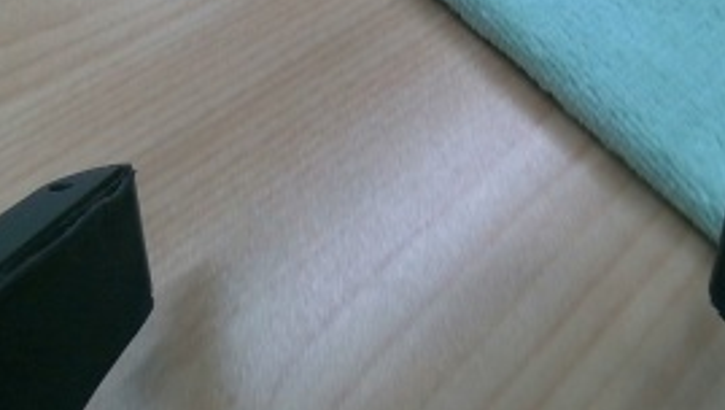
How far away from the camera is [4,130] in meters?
0.127

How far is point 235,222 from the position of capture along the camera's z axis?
117mm

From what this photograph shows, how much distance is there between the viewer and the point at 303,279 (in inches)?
4.42

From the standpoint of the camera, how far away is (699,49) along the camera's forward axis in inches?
5.04

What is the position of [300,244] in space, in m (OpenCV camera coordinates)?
(-0.012, 0.008, 0.115)

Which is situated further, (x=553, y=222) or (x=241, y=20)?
(x=241, y=20)

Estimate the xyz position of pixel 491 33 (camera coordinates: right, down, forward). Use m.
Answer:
(0.030, -0.039, 0.132)

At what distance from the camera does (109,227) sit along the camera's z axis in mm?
78

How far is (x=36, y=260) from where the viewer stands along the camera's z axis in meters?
0.065

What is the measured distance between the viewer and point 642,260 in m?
0.112

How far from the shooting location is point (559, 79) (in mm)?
125

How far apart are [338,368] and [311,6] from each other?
0.277 feet

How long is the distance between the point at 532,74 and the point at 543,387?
0.067 m

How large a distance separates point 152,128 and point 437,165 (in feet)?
0.201

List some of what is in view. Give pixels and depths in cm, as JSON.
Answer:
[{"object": "cloth", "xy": [685, 20], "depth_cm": 13.1}]

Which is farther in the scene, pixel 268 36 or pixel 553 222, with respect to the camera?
pixel 268 36

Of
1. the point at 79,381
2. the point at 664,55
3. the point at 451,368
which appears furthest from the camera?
the point at 664,55

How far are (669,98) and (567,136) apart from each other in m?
0.024
